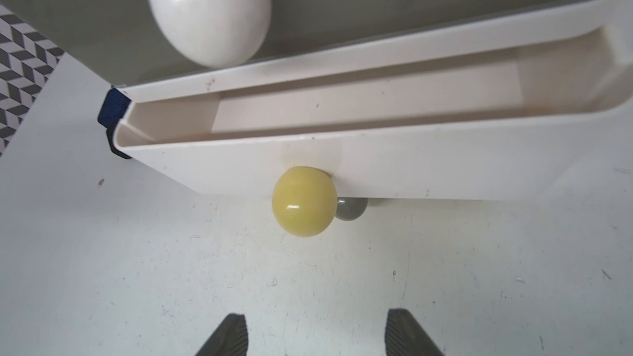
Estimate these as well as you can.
**Question:** offset fingertips→the white drawer seen at (393, 165), gripper frame, all three axes
**Answer:** 32 mm to the right, 41 mm up, 34 mm forward.

